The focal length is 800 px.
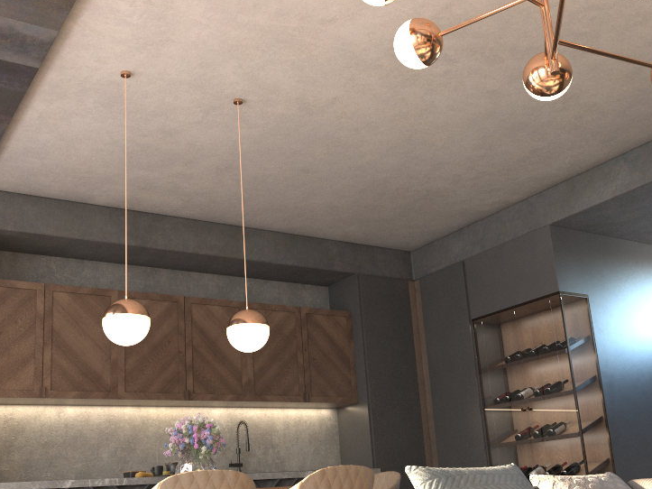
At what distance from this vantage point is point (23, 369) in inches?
224

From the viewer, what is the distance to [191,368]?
6.40 m

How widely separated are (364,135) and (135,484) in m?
2.96

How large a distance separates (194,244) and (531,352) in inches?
115

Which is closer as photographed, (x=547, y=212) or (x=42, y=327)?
(x=42, y=327)

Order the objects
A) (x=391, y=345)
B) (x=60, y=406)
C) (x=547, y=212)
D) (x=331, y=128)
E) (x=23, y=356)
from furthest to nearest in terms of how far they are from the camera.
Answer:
(x=391, y=345) → (x=547, y=212) → (x=60, y=406) → (x=23, y=356) → (x=331, y=128)

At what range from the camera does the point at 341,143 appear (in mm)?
5511

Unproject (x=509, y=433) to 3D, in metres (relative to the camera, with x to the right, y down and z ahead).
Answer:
(1.54, 1.58, 6.59)

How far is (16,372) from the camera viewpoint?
18.5 ft

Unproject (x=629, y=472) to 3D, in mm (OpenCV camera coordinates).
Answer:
(2379, 1783, 6177)

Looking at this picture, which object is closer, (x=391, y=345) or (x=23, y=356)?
(x=23, y=356)

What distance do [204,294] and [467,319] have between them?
2.37 meters

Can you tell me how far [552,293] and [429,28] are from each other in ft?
12.5

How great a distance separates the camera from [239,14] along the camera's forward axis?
405cm

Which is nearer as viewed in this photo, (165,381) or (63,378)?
(63,378)

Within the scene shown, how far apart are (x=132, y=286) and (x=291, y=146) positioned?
2117mm

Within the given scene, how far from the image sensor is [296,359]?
6.99m

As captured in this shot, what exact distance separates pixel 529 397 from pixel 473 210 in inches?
65.5

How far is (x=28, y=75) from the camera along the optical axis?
433 cm

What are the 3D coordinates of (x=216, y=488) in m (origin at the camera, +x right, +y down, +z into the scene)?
(-0.44, 0.97, 3.12)

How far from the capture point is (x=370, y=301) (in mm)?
7446

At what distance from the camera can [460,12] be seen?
4164 millimetres

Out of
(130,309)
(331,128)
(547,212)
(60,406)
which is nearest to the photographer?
(130,309)
